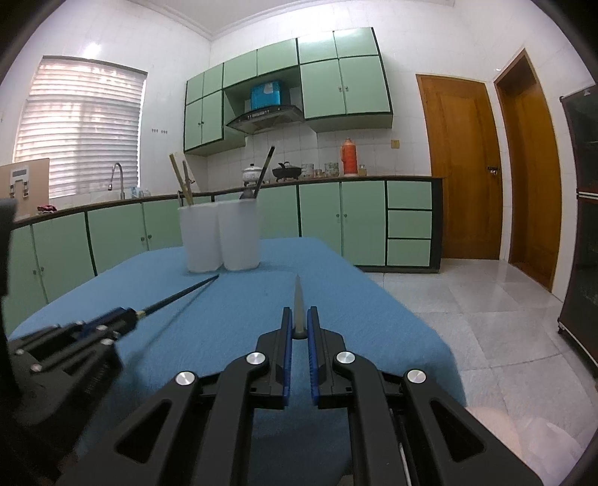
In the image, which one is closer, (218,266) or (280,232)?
(218,266)

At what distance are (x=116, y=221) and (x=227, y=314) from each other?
1.58 m

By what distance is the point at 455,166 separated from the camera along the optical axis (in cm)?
183.7

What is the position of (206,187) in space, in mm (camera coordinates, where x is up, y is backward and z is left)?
(908, -2829, 1245)

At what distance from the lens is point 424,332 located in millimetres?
177

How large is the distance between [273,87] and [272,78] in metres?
0.11

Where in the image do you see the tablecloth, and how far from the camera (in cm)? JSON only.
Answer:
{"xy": [374, 318], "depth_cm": 21.3}

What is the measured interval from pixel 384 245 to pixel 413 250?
0.25 meters

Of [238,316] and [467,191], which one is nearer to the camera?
[238,316]

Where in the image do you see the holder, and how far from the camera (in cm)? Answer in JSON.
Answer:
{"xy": [225, 239], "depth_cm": 39.4}

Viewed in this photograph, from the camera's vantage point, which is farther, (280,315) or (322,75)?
(322,75)

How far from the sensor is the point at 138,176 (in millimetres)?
1830

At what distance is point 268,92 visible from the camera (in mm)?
2002

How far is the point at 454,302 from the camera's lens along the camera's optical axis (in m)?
1.19

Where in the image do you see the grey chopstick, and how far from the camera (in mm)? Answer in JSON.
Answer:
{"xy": [298, 299], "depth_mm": 165}

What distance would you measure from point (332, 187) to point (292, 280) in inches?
63.67

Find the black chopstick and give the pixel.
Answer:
[179, 295]

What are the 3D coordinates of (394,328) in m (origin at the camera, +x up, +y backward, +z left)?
(-0.067, -0.192, -0.089)

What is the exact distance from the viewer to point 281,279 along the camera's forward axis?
341 millimetres

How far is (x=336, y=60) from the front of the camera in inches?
61.10

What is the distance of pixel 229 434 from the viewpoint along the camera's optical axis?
41 mm
